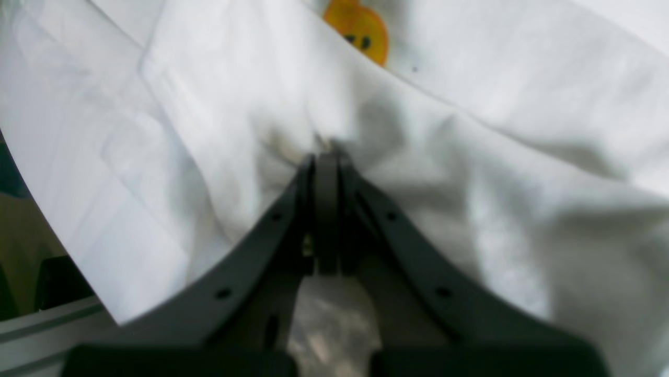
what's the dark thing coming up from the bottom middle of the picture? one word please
gripper
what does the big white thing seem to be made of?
soft white fabric
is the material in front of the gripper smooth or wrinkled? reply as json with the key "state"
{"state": "wrinkled"}
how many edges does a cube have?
a cube has 12 edges.
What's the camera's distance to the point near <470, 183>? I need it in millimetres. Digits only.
103
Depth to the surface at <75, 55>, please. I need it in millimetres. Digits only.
190
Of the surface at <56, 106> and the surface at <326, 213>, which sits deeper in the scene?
surface at <56, 106>
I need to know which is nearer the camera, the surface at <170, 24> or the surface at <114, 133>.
surface at <170, 24>
